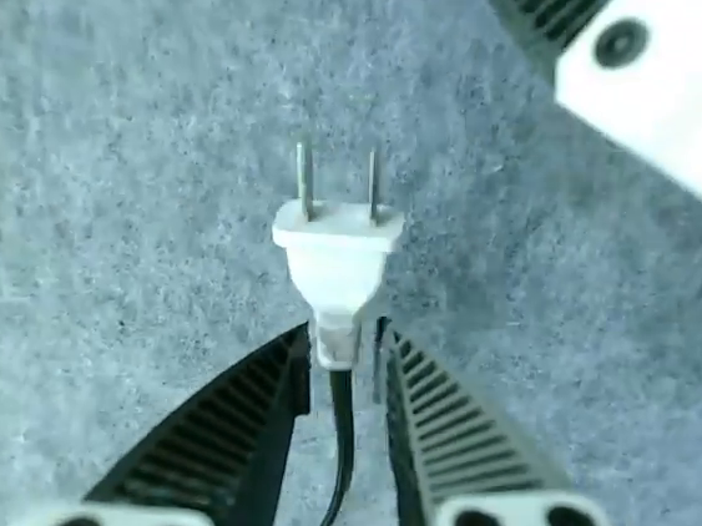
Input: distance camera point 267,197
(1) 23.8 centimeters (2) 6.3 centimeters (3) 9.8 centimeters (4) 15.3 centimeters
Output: (4) 15.3 centimeters
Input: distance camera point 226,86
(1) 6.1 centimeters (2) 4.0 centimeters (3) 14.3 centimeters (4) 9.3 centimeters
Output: (3) 14.3 centimeters
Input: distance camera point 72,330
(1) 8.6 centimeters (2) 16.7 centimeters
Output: (2) 16.7 centimeters
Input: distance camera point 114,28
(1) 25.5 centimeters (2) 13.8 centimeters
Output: (2) 13.8 centimeters
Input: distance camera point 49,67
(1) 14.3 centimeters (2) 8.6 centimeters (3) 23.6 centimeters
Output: (1) 14.3 centimeters
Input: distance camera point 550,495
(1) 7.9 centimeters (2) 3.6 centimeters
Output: (1) 7.9 centimeters
